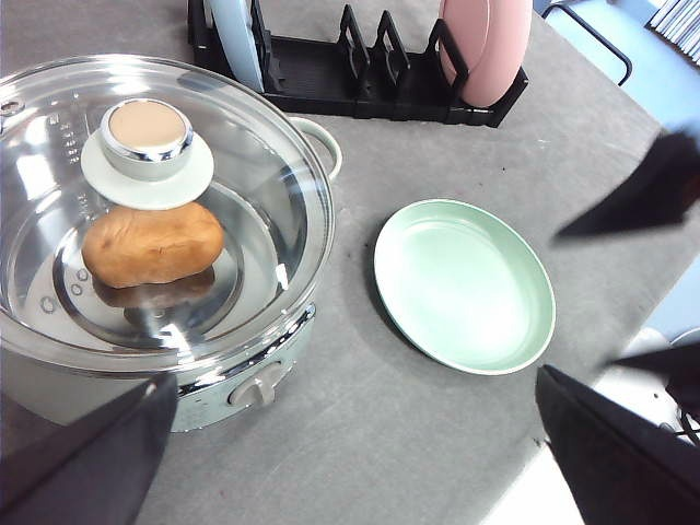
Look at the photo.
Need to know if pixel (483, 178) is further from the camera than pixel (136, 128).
Yep.
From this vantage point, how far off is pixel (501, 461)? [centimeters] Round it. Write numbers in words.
Forty-four centimetres.
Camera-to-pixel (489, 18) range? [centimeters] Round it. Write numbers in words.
Fifty-five centimetres.
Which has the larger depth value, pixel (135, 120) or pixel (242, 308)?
Pixel (242, 308).
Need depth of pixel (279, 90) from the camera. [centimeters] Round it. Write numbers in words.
Fifty-eight centimetres.
